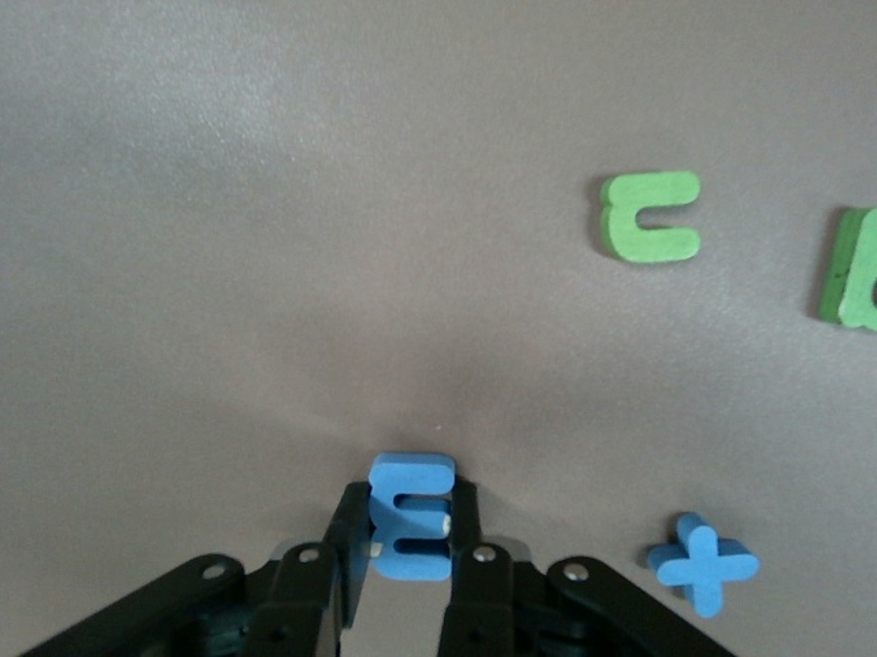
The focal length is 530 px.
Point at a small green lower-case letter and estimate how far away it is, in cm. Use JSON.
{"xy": [847, 304], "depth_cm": 14.3}
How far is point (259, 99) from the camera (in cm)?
13.8
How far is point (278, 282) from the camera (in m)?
0.146
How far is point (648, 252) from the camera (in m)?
0.140
